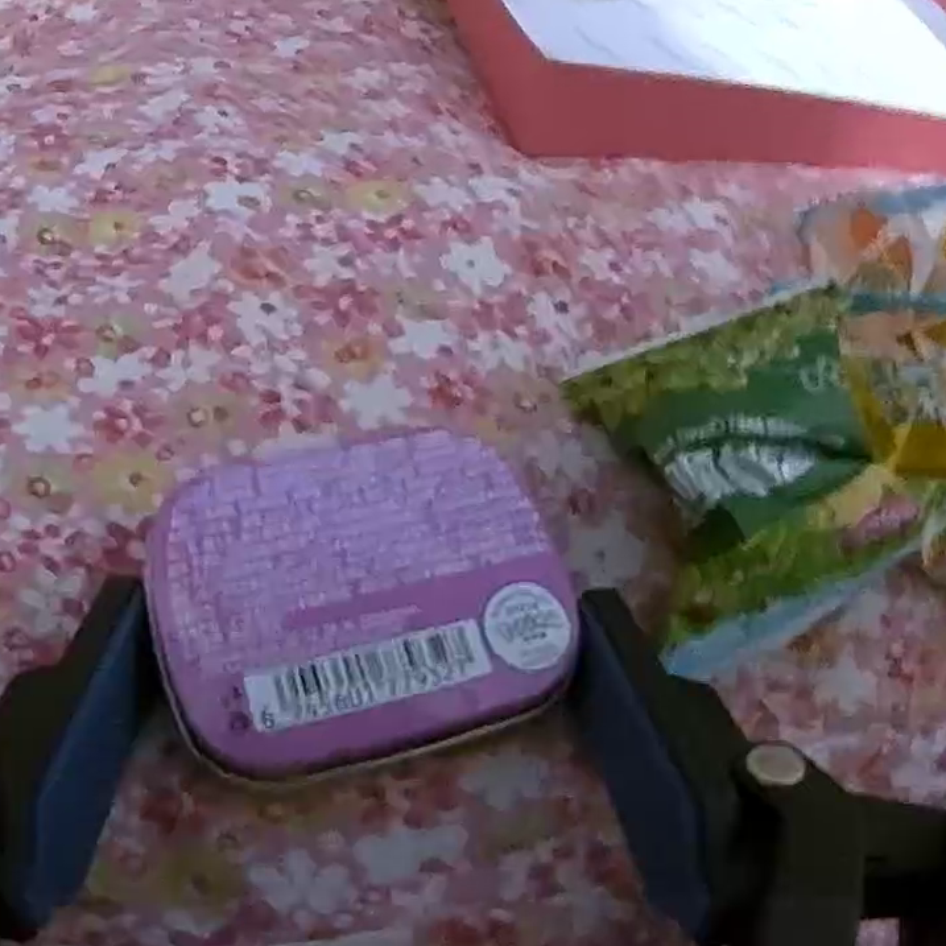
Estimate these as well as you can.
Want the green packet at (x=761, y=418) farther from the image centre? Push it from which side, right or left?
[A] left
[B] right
A
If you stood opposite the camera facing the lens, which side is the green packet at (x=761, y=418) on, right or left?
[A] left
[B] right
A
